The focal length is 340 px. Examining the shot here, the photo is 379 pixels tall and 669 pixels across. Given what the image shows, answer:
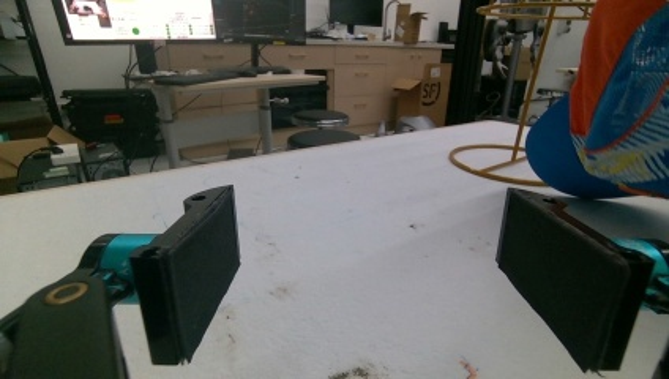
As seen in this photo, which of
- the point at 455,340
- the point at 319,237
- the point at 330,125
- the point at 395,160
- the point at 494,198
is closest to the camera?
the point at 455,340

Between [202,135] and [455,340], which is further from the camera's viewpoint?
[202,135]

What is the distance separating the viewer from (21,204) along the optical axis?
312 millimetres

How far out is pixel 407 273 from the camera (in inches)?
8.90

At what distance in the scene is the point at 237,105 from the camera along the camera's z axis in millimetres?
1652

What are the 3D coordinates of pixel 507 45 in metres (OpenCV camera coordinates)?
(1.303, -1.074, 2.533)

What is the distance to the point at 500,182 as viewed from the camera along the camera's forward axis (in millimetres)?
402

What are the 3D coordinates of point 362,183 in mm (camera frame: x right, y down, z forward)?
(33, -5, 381)

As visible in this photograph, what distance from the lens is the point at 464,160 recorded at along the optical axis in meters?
0.48

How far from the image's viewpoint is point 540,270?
74 mm

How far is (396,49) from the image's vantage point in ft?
8.27

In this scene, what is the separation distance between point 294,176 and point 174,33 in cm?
125.4

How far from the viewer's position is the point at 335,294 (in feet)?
0.67

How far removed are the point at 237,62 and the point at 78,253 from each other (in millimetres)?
1688

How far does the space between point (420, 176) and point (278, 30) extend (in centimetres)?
130.6

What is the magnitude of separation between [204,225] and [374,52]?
2556mm

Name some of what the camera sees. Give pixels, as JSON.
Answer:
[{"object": "cap", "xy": [624, 111]}, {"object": "stand", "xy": [505, 149]}]

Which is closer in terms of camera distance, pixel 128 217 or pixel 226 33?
pixel 128 217
